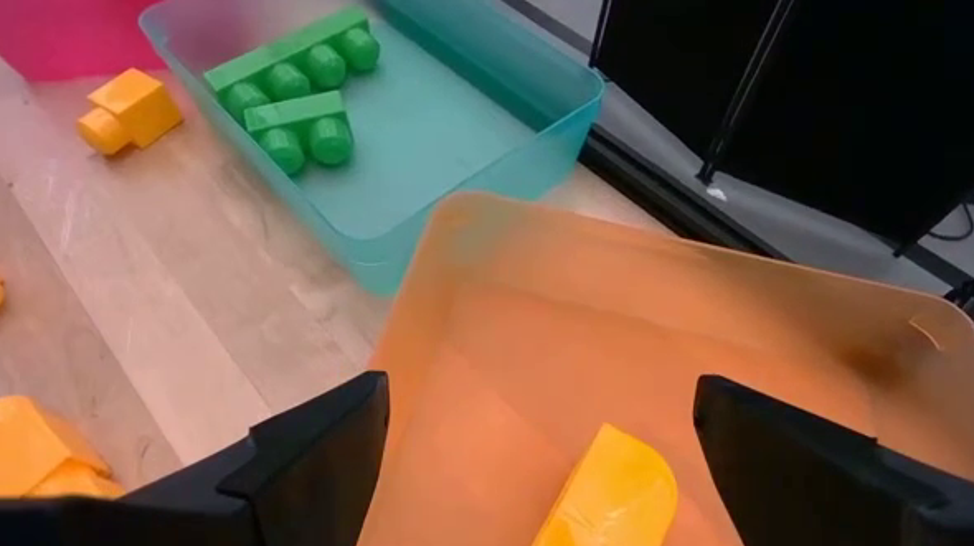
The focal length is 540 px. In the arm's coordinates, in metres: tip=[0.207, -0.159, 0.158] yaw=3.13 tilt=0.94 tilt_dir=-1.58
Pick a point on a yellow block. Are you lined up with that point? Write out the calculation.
Yellow block: at (603, 512)
Going straight down, the gripper lands at: (525, 535)
Offset right in the image ≈ 0.025 m
Offset up in the image ≈ -0.004 m
Image right, in the arm's axes = (cos(yaw), sin(yaw)) = (cos(3.13), sin(3.13)) = (-1.000, 0.012)
Image up, in the arm's axes = (-sin(yaw), cos(yaw)) = (-0.012, -1.000)
Move = offset right × image right + offset up × image up = 0.025 × (-1.000, 0.012) + (-0.004) × (-0.012, -1.000) = (-0.025, 0.004) m
Goal = tip + move = (0.207, -0.159) + (-0.025, 0.004) = (0.182, -0.155) m
Distance to move = √((-0.025)² + 0.004²) = 0.025 m
Lined up (within 0.02 m)? 0.025 ≥ 0.02, so no
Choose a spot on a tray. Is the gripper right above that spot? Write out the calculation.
Tray: at (496, 330)
Going straight down, the gripper lands at: (525, 535)
Offset right in the image ≈ -0.014 m
Offset up in the image ≈ 0.108 m
Image right, in the arm's axes = (cos(yaw), sin(yaw)) = (cos(3.13), sin(3.13)) = (-1.000, 0.012)
Image up, in the arm's axes = (-sin(yaw), cos(yaw)) = (-0.012, -1.000)
Move = offset right × image right + offset up × image up = -0.014 × (-1.000, 0.012) + 0.108 × (-0.012, -1.000) = (0.013, -0.108) m
Goal = tip + move = (0.207, -0.159) + (0.013, -0.108) = (0.220, -0.267) m
Distance to move = √(0.013² + (-0.108)²) = 0.109 m
Lined up (within 0.02 m)? 0.109 ≥ 0.02, so no
